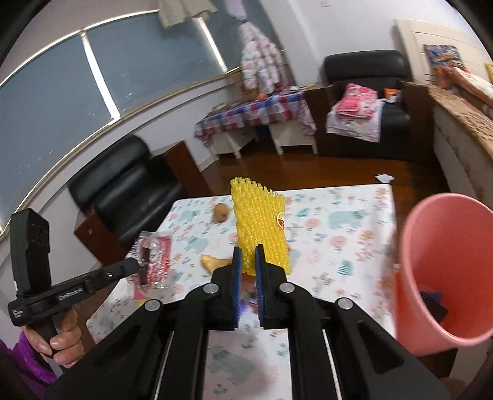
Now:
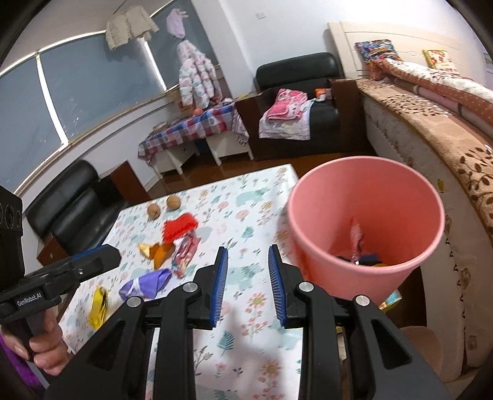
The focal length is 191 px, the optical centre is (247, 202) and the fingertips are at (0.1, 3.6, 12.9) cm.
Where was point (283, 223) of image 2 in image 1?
[389, 268]
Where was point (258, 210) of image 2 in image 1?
[356, 238]
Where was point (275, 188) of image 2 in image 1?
[376, 214]
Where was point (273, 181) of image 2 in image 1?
[372, 203]
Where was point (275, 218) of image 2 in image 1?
[379, 257]
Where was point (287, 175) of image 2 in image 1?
[388, 199]
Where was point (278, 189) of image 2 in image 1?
[380, 216]
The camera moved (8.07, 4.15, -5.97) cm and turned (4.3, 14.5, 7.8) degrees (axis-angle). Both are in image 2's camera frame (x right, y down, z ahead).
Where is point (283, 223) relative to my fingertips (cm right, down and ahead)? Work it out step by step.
Same point in image 1: (389, 268)
Lens distortion: too large to triangulate
Depth: about 26.5 cm
Right of the camera = (x - centre x) * depth / focal length = (283 - 247) * 26.5 / 191 = 5.0 cm
Down from the camera = (y - centre y) * depth / focal length = (223 - 202) * 26.5 / 191 = 2.9 cm
Offset = (right, down, depth) - fingertips = (5.0, 2.9, 26.5) - (0.1, 3.6, 12.9) = (4.9, -0.7, 13.6) cm
Is that point where the fingertips would close? no
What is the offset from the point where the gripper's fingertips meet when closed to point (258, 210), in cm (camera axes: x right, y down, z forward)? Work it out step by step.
Same point in image 1: (356, 238)
Lens distortion: too large to triangulate
Depth: about 32.3 cm
Right of the camera: about 1.9 cm
Down from the camera: about 1.2 cm
Offset = (right, down, depth) - fingertips = (1.9, 1.2, 32.3) - (0.1, 3.6, 12.9) = (1.8, -2.4, 19.4) cm
Is that point where the fingertips would close? no
